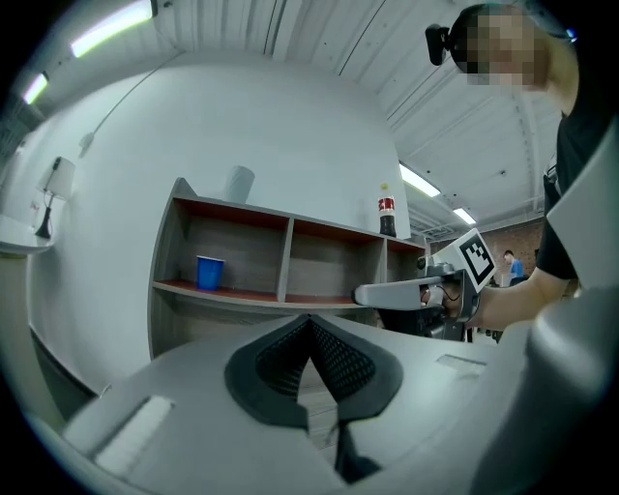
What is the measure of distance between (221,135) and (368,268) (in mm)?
791

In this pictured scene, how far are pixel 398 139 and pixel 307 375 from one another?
2520mm

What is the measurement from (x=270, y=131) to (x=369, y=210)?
575 mm

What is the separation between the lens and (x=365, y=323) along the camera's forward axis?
45.9 cm

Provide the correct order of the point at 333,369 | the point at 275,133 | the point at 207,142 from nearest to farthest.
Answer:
the point at 333,369, the point at 207,142, the point at 275,133

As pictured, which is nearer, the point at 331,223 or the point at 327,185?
the point at 331,223

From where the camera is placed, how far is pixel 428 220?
3487mm

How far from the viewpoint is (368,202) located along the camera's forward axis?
0.630 m

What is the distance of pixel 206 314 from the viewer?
0.354m

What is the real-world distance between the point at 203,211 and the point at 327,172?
490 millimetres

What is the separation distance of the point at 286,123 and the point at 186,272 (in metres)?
0.748

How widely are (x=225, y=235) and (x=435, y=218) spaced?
16.475 ft

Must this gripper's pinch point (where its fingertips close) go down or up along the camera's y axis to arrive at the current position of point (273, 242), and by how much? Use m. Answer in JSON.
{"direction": "up", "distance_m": 0.063}

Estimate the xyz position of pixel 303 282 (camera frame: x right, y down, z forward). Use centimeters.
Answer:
(-2.3, 12.5, 47.1)

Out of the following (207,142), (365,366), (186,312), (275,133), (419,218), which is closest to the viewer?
(365,366)

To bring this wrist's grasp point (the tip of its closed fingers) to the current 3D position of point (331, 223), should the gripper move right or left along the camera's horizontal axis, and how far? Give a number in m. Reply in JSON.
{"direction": "right", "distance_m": 0.051}

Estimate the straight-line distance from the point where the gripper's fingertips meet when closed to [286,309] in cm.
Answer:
36.5

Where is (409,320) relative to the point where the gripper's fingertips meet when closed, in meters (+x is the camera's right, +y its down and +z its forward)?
(0.132, 0.053, 0.059)

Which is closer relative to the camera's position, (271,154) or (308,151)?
(271,154)

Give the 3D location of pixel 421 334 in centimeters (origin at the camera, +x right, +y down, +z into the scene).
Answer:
(15.5, 12.4, 15.6)

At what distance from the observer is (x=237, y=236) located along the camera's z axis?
1.403 feet

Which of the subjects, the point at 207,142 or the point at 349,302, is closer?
the point at 349,302

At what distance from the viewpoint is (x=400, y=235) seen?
26.38 inches

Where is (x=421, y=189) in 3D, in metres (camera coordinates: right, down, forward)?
(1.694, -0.842, 1.835)

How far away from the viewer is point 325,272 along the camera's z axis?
19.79 inches

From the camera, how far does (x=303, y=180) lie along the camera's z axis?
54.1 centimetres

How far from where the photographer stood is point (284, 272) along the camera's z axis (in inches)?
13.04
